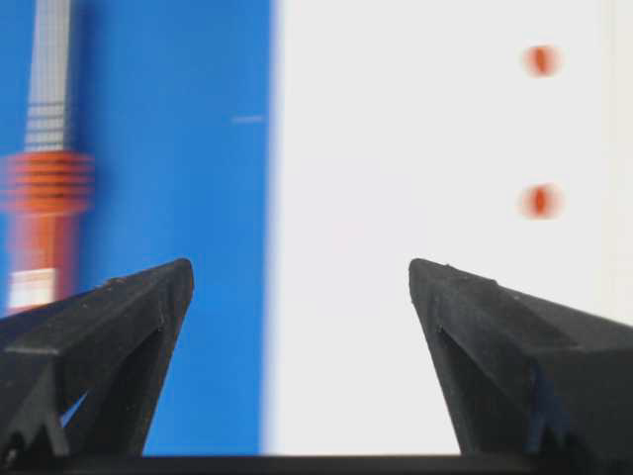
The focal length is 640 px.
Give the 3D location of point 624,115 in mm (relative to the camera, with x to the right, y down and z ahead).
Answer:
(150, -63, 309)

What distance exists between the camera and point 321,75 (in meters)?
0.293

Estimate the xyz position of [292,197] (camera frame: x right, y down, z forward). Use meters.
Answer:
(-0.009, -0.022, 0.290)

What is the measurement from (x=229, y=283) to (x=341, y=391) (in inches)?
2.73

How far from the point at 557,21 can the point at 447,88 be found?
0.058 meters

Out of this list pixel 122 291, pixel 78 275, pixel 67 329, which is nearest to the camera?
pixel 67 329

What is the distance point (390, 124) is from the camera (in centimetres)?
29.5

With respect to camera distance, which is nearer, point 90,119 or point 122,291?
point 122,291

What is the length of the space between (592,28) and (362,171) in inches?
5.09

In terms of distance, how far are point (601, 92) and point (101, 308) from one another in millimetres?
273

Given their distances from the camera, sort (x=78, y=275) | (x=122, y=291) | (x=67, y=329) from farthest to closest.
(x=78, y=275), (x=122, y=291), (x=67, y=329)

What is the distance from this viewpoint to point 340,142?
0.960 feet

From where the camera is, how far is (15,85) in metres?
0.277

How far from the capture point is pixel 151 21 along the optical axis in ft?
0.949

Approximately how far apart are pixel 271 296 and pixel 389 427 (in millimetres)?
79

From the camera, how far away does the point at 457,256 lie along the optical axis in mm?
294

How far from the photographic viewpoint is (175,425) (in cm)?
28.1

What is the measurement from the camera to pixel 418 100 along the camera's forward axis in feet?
0.976

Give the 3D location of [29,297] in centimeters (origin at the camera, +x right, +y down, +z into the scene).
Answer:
(-11.8, 2.1, 26.7)

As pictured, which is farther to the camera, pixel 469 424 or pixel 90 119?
pixel 90 119

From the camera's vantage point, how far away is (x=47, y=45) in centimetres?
28.0

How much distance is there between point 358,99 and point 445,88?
41 millimetres
